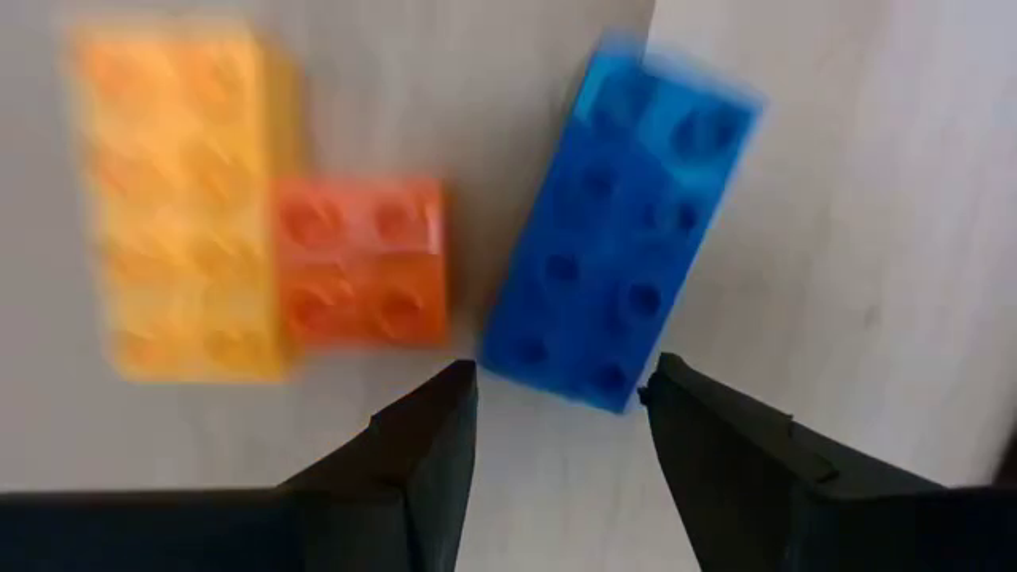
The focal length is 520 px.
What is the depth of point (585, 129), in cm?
9.2
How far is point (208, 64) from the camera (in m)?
0.086
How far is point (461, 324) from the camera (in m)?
0.115
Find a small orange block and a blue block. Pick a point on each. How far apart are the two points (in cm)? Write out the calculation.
Small orange block: pixel (358, 228), depth ~ 9.1 cm
Blue block: pixel (658, 124), depth ~ 9.1 cm
Difference in the image plane ~ 5.6 cm
Depth difference = 9.1 - 9.1 = 0.0 cm
Straight-line distance = sqrt(difference in the image plane**2 + depth difference**2) = sqrt(5.6**2 + 0.0**2) = 5.6 cm
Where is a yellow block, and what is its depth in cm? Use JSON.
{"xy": [185, 85], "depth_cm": 8.6}
